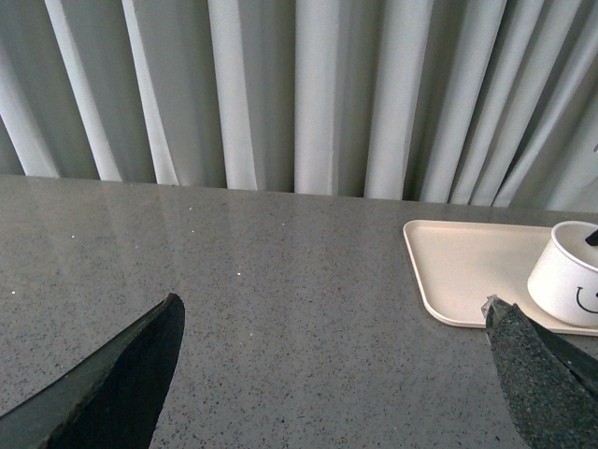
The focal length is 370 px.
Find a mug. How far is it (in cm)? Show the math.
Pixel: (570, 275)
Endpoints: (562, 222), (562, 320)
Size in the image = 320 − 222 = 98 px
True size ≈ 11.3 cm
Depth = focal length × true size ÷ size in the image = 370 × 11.3 ÷ 98 = 42.7 cm
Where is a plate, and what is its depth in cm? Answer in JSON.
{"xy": [462, 271], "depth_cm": 50.2}
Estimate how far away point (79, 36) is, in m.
0.568
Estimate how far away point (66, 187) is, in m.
0.706
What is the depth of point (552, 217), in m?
0.631
